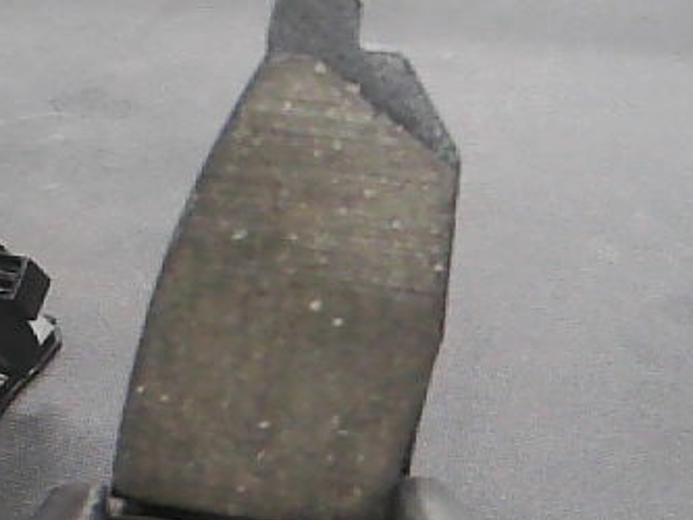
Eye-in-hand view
**Tell me how far into the scene the surface at x=207, y=88 sits, measured from the camera. Answer in millimeters. Answer in a sentence.**
That's 776 mm.

**What is the distance between the surface at x=400, y=481 and the surface at x=53, y=348, measured point to point (millimeters)? Tell me briefly.**
Roughly 437 mm.

**Find the real distance, not the image one, between the surface at x=207, y=88 and the surface at x=348, y=69. Answer in millimeters. Tell me briefly.**
Around 666 mm.

**For the surface at x=637, y=350 and the surface at x=348, y=69, whose distance to the camera is larger? Answer in a sentence.**
It would be the surface at x=637, y=350.

**How much farther from the camera is the surface at x=238, y=44 than the surface at x=400, y=481 (millimeters)? Answer in a sentence.**
The surface at x=238, y=44 is farther by 723 mm.

